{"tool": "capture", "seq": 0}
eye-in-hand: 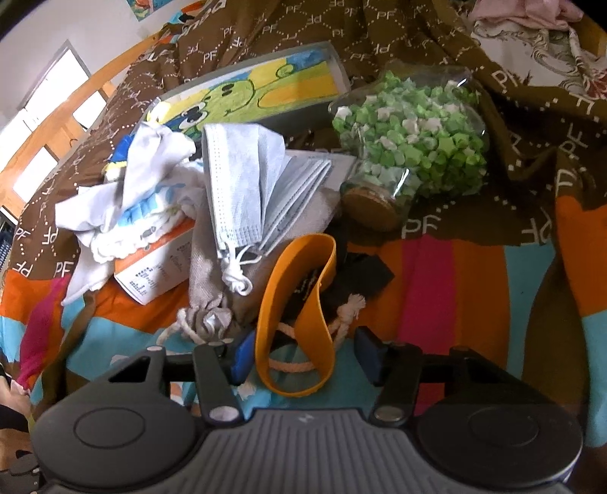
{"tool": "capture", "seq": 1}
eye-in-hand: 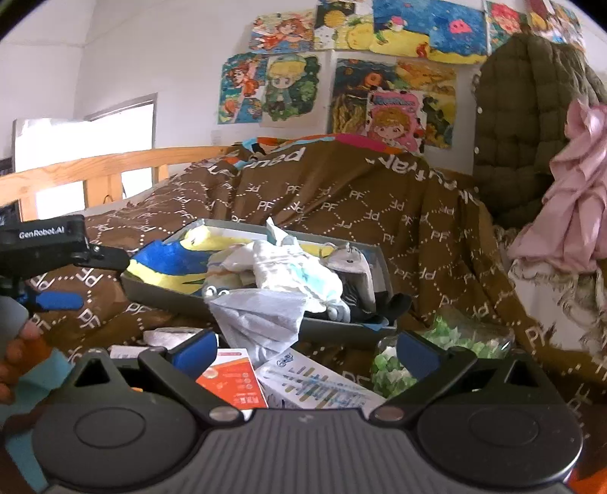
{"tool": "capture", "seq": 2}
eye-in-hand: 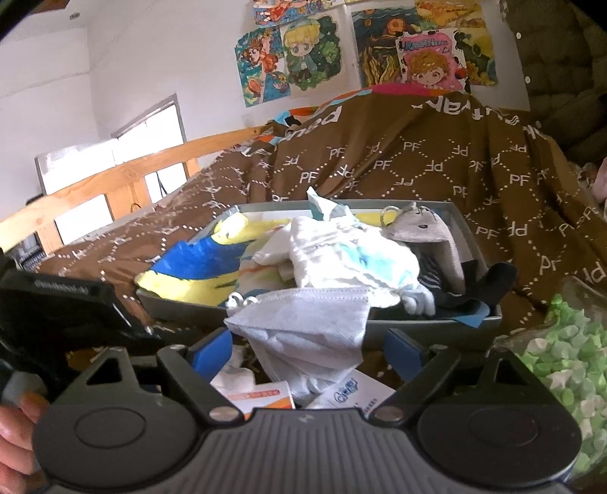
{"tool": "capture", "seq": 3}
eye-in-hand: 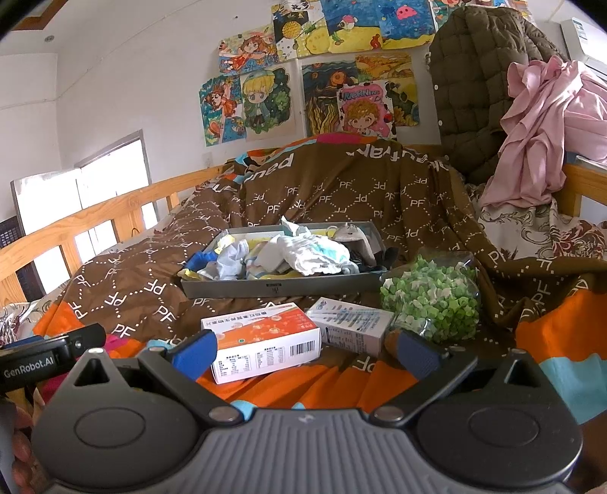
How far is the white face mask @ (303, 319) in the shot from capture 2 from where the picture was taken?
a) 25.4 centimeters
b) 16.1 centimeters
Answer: b
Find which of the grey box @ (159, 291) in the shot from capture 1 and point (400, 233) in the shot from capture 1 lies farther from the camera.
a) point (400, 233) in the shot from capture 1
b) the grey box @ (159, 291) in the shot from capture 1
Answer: a
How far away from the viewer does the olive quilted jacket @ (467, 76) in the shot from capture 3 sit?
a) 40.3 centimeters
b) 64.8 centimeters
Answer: b
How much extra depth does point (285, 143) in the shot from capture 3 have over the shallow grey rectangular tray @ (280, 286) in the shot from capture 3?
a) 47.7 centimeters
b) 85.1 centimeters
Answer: b
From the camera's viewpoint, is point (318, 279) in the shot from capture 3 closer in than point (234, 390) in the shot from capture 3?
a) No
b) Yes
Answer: a
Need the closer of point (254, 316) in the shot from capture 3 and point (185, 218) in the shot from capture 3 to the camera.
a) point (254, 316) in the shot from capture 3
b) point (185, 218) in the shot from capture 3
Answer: a
